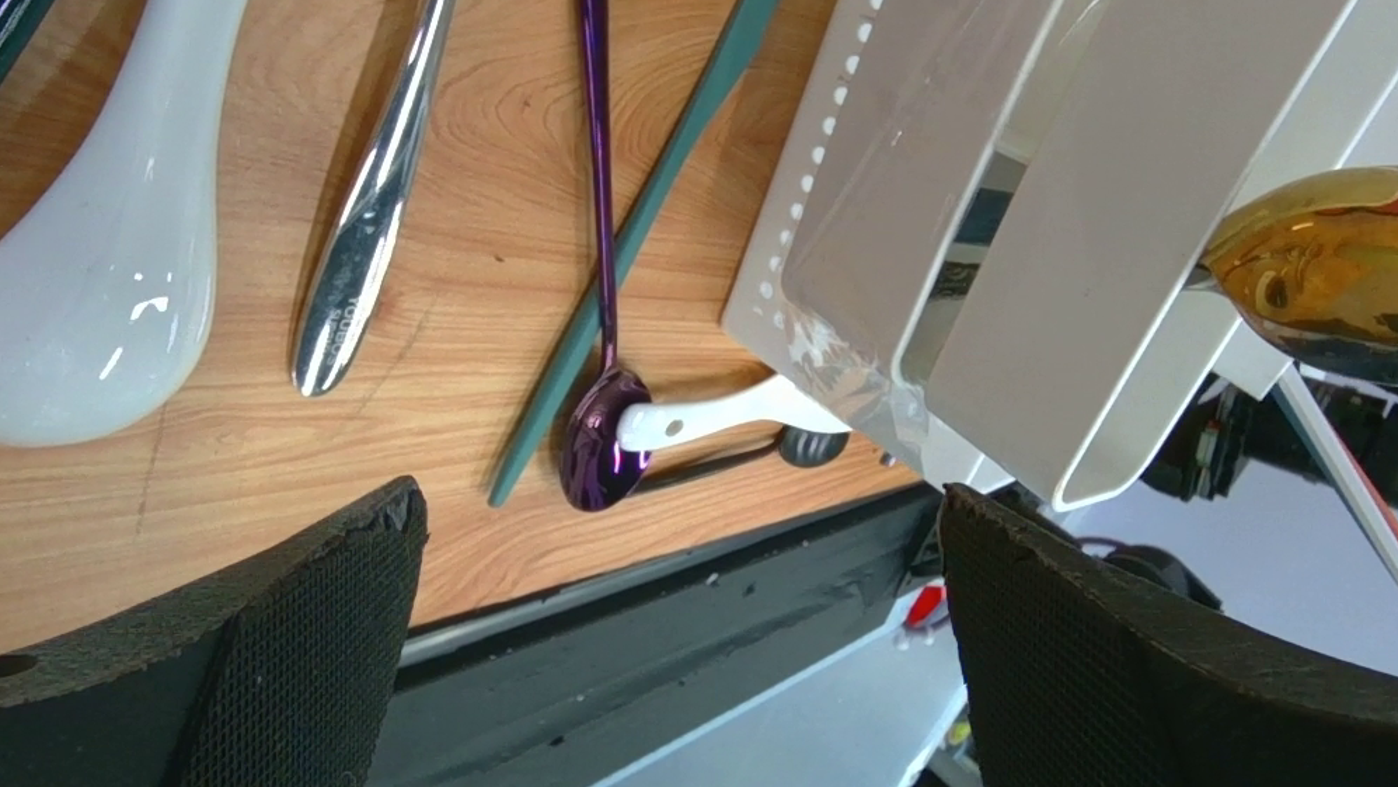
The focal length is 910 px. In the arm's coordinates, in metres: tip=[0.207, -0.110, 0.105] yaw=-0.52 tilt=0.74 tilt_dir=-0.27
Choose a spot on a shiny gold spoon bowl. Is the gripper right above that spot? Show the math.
Shiny gold spoon bowl: at (1395, 263)
Spot straight below the gripper: (392, 254)
Error right in the picture: about 0.101 m
Error up in the picture: about 0.033 m
Picture right, in the arm's axes = (cos(yaw), sin(yaw)) = (cos(-0.52), sin(-0.52)) = (0.868, -0.497)
Picture up, in the arm's axes = (-sin(yaw), cos(yaw)) = (0.497, 0.868)
Move = error right * picture right + error up * picture up = 0.101 * (0.868, -0.497) + 0.033 * (0.497, 0.868) = (0.104, -0.022) m
Goal = tip + move = (0.207, -0.110) + (0.104, -0.022) = (0.311, -0.132) m
Distance to move = sqrt(0.104^2 + (-0.022)^2) = 0.106 m
Lined up (within 0.02 m)? 0.106 >= 0.02, so no
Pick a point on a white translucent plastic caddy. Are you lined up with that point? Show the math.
White translucent plastic caddy: at (952, 126)
Spot straight below the gripper: (392, 254)
Error right in the picture: about 0.103 m
Error up in the picture: about 0.026 m
Picture right, in the arm's axes = (cos(yaw), sin(yaw)) = (cos(-0.52), sin(-0.52)) = (0.868, -0.497)
Picture up, in the arm's axes = (-sin(yaw), cos(yaw)) = (0.497, 0.868)
Move = error right * picture right + error up * picture up = 0.103 * (0.868, -0.497) + 0.026 * (0.497, 0.868) = (0.102, -0.029) m
Goal = tip + move = (0.207, -0.110) + (0.102, -0.029) = (0.309, -0.139) m
Distance to move = sqrt(0.102^2 + (-0.029)^2) = 0.106 m
Lined up (within 0.02 m)? 0.106 >= 0.02, so no
